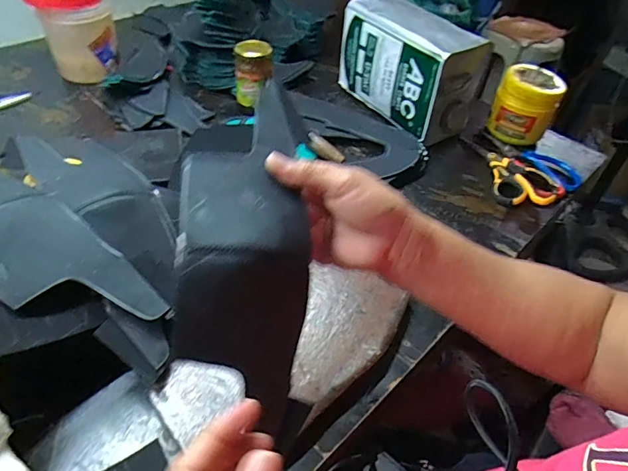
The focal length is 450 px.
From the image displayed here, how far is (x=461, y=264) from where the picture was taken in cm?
34.3

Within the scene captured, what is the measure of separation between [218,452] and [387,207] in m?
0.19

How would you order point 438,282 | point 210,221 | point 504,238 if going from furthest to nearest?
point 504,238
point 438,282
point 210,221

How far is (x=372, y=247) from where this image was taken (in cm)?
33.2

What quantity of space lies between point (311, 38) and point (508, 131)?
42.4cm

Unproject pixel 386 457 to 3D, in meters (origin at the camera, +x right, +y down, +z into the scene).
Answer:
(0.068, 0.208, 0.418)

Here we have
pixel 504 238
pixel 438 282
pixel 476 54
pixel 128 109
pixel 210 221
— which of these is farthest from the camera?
pixel 128 109

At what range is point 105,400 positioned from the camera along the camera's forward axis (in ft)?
1.32

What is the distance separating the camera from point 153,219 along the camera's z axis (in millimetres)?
428

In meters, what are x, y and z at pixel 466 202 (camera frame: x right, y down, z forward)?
(0.214, -0.046, 0.628)

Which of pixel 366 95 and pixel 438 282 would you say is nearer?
pixel 438 282

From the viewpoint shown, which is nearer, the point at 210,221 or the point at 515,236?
the point at 210,221

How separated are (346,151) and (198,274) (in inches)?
19.02

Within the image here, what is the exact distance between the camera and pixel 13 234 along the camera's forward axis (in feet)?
1.23

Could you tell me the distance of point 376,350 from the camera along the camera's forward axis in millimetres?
432

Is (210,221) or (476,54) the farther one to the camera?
(476,54)

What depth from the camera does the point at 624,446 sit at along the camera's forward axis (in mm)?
233

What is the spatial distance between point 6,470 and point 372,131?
0.60m

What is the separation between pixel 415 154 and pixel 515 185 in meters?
0.15

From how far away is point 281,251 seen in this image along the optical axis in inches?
11.58

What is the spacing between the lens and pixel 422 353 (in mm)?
459

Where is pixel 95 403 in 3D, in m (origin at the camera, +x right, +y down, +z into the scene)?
(-0.196, 0.151, 0.401)

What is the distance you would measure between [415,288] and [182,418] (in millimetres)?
222
